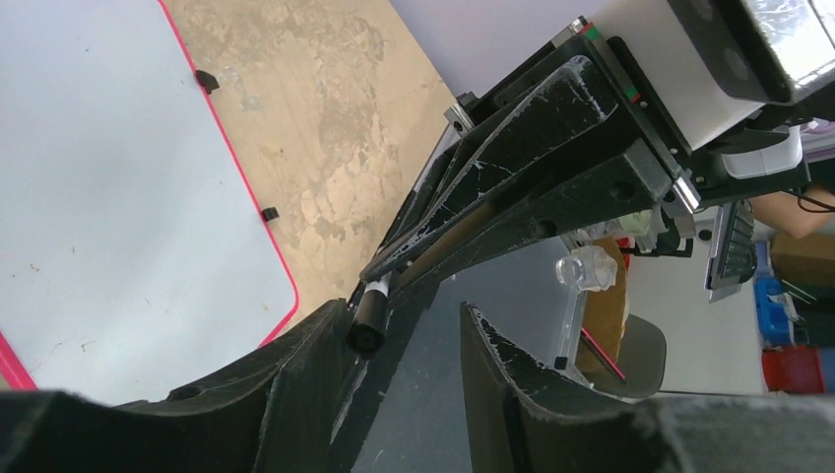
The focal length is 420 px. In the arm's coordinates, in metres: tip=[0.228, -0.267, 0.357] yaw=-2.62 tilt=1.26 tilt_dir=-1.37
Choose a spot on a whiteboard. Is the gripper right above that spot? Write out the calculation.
Whiteboard: at (149, 286)
Where the gripper would land: (382, 312)
Offset right in the image ~ -0.034 m
Offset up in the image ~ 0.031 m
Image right, in the arm's axes = (cos(yaw), sin(yaw)) = (cos(-2.62), sin(-2.62)) = (-0.867, -0.498)
Image up, in the arm's axes = (-sin(yaw), cos(yaw)) = (0.498, -0.867)
Move = offset right * image right + offset up * image up = -0.034 * (-0.867, -0.498) + 0.031 * (0.498, -0.867) = (0.045, -0.010) m
Target = tip + move = (0.228, -0.267) + (0.045, -0.010) = (0.273, -0.277) m
Distance to move = sqrt(0.045**2 + (-0.010)**2) = 0.046 m
Lined up (within 0.02 m)? 0.046 >= 0.02, so no
